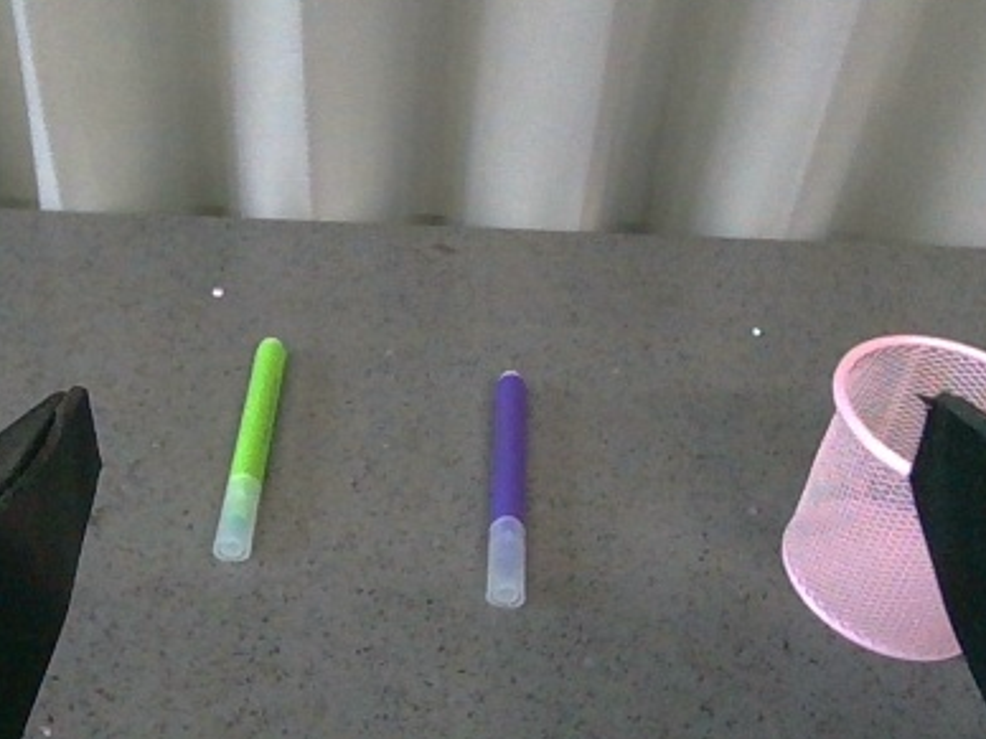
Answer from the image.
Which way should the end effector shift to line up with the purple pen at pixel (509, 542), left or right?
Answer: Right
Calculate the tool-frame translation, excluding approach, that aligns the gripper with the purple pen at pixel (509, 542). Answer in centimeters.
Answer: Right 3.7 centimeters; down 26.8 centimeters
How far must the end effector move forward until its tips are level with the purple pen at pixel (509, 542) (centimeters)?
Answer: 23.0 centimeters
